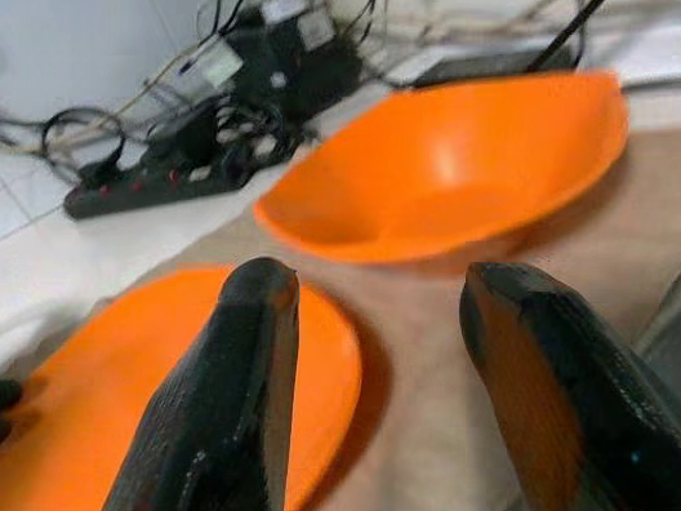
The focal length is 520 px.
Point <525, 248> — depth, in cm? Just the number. 25.8
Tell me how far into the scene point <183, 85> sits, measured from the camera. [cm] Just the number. 70.5
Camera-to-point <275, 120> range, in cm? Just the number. 55.7
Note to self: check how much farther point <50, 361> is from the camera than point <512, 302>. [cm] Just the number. 23.6
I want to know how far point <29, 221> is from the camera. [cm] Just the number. 67.6
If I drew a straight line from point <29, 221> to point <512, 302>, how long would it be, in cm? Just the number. 74.2
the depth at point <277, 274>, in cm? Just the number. 8.9
